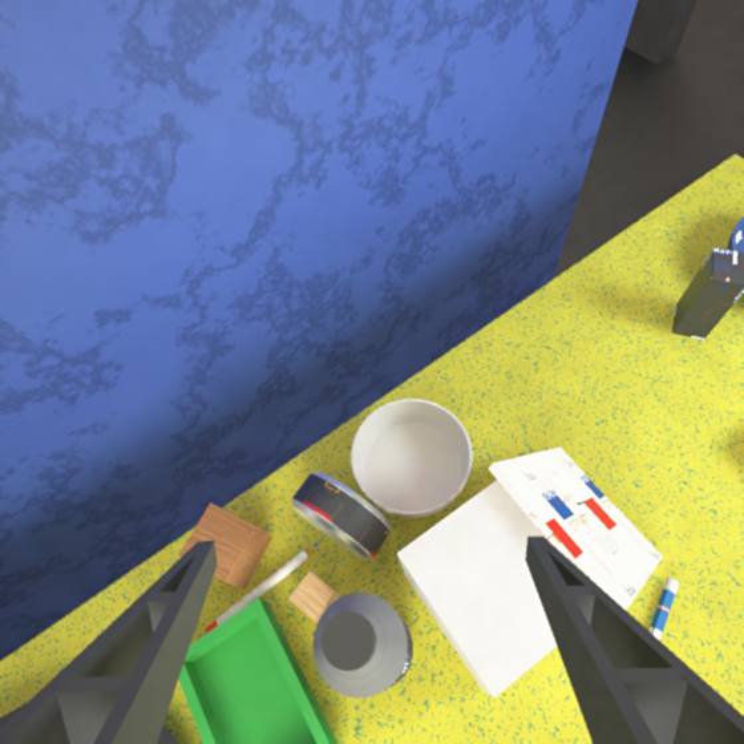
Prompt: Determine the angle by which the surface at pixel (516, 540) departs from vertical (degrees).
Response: Approx. 90°

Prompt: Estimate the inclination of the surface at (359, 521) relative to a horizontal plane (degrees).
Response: Approx. 36°

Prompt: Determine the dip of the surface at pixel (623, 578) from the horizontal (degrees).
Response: Approx. 51°

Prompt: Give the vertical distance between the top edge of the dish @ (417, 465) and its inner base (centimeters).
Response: Approx. 3.7cm

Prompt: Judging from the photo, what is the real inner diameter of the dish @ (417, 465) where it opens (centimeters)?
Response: Approx. 10.4cm

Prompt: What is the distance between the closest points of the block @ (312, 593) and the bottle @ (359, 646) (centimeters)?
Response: Approx. 2.0cm

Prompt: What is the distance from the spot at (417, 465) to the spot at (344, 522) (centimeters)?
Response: Approx. 11.9cm

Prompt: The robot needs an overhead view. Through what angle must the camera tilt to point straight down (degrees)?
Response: Approx. 29°

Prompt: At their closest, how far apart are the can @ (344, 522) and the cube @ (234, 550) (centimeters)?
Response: Approx. 3.3cm

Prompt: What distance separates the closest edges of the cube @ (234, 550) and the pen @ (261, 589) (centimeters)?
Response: Approx. 0.6cm

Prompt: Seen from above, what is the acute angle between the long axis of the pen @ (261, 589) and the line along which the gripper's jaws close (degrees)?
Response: Approx. 37°

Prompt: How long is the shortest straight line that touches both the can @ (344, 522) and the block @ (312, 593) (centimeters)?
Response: Approx. 3.2cm

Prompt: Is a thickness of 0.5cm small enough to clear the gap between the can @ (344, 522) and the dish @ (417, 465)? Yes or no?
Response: Yes

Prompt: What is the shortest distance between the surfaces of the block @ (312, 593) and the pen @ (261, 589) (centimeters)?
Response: Approx. 1.6cm

